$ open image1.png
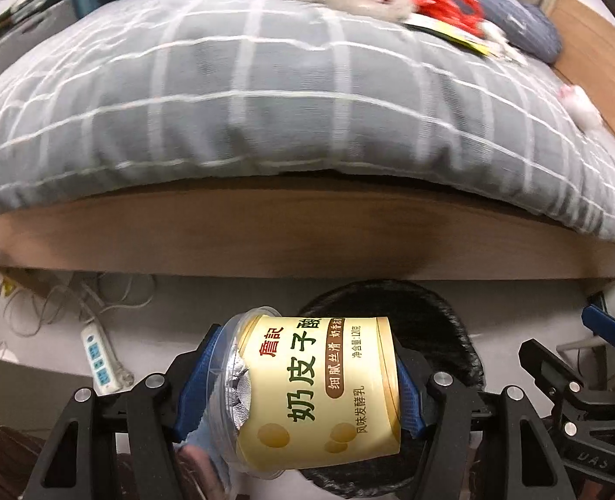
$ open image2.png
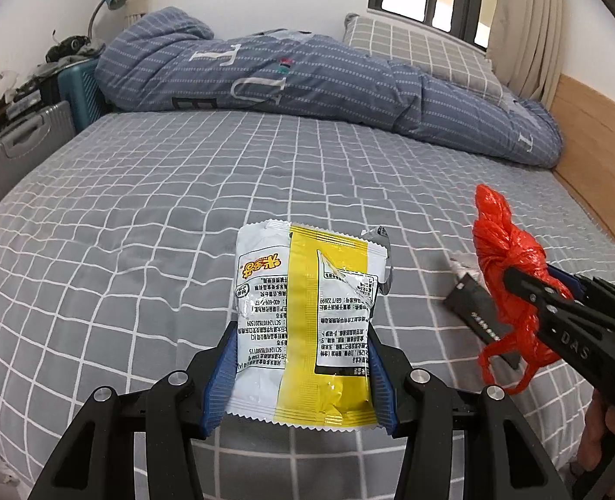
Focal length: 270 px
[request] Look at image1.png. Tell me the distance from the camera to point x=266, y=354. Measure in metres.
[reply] By my estimate, point x=266, y=354 is 0.090 m from the camera.
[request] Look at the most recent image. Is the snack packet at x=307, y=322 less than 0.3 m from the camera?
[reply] yes
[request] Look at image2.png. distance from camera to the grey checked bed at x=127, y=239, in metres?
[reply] Looking through the camera, the grey checked bed at x=127, y=239 is about 0.255 m away.
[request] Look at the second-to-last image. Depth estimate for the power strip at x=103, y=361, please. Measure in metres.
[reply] The range from the camera to the power strip at x=103, y=361 is 0.426 m.
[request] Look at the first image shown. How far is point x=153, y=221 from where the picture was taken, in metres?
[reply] Point x=153, y=221 is at a depth of 0.204 m.
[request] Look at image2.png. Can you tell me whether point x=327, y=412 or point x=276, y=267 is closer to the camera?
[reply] For point x=327, y=412 versus point x=276, y=267, closer to the camera is point x=327, y=412.
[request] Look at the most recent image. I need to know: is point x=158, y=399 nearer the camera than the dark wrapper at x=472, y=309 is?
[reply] yes
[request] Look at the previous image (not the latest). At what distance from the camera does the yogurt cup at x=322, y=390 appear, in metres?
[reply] The camera is separated from the yogurt cup at x=322, y=390 by 0.079 m.
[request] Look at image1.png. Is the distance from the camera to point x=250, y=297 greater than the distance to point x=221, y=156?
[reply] yes
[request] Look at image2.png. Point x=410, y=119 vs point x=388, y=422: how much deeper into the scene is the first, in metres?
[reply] The additional distance from the camera to point x=410, y=119, beyond point x=388, y=422, is 0.607 m.
